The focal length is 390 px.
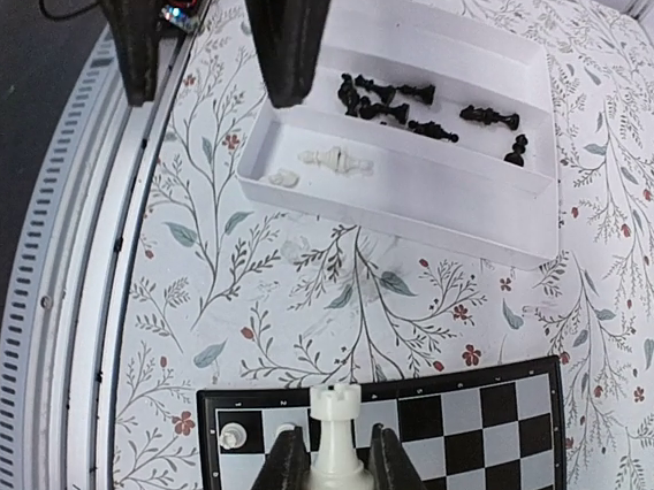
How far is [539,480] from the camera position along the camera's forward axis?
0.792 ft

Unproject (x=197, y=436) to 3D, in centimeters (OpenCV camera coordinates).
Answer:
(-9.7, 14.2, 25.8)

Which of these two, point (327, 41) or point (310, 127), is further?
point (327, 41)

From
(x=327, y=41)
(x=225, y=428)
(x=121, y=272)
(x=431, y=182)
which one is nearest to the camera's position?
(x=225, y=428)

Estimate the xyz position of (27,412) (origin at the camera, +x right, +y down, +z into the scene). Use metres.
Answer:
(-0.256, 0.142, 0.246)

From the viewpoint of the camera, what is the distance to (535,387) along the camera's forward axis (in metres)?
0.266

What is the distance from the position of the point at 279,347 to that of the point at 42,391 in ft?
0.691

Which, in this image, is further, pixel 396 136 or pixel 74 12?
pixel 74 12

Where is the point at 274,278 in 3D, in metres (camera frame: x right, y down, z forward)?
(-0.040, 0.026, 0.299)

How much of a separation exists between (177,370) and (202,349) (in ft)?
0.085

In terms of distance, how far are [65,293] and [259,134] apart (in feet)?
0.712

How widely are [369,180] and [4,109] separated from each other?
42.8 centimetres

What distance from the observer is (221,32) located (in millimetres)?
378

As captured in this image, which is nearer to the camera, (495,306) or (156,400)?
(156,400)

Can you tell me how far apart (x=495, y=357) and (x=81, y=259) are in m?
0.355

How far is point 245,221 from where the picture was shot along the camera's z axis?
31.2 centimetres

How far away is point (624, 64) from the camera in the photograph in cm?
42.6

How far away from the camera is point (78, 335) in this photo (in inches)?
10.73

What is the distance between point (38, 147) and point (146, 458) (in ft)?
1.034

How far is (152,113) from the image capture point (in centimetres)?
34.2

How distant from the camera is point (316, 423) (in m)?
0.251

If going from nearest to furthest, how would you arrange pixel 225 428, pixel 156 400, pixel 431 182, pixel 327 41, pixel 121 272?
pixel 225 428
pixel 156 400
pixel 121 272
pixel 431 182
pixel 327 41

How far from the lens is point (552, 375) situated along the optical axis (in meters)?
0.269
